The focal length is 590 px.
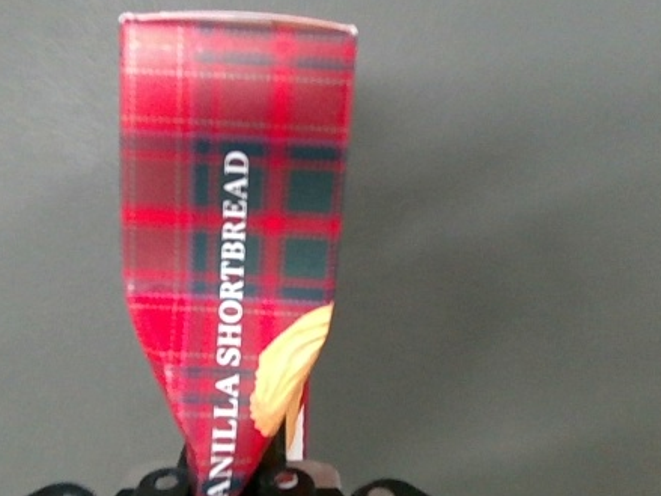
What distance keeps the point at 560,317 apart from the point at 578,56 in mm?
127

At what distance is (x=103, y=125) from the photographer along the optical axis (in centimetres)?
26.5

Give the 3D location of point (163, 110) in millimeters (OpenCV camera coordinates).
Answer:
(-28, -23, 96)

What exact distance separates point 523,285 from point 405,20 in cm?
14.1

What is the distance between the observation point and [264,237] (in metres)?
0.104

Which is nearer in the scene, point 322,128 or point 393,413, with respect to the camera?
point 322,128

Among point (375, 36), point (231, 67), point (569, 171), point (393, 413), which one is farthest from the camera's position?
point (393, 413)

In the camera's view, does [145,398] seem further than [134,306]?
Yes

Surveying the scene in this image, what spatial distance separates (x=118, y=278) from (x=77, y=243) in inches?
1.02

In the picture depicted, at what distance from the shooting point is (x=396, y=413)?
1.023ft

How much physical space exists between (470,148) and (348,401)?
0.142 meters

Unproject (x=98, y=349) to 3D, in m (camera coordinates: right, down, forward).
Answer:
(-0.119, 0.052, 0.289)

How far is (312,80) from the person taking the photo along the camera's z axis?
0.319 ft

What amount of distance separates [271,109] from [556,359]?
0.262m

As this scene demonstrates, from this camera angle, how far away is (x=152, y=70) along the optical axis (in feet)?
0.311

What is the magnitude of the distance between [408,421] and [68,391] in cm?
17.9

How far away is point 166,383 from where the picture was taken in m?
0.108

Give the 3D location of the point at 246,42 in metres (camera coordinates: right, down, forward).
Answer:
(-0.014, -0.034, 0.095)

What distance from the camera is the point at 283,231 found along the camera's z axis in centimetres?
10.4

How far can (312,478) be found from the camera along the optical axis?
120 millimetres

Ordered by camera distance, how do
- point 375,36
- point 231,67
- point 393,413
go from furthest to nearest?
1. point 393,413
2. point 375,36
3. point 231,67

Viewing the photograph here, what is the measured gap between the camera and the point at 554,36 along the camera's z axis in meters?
0.276
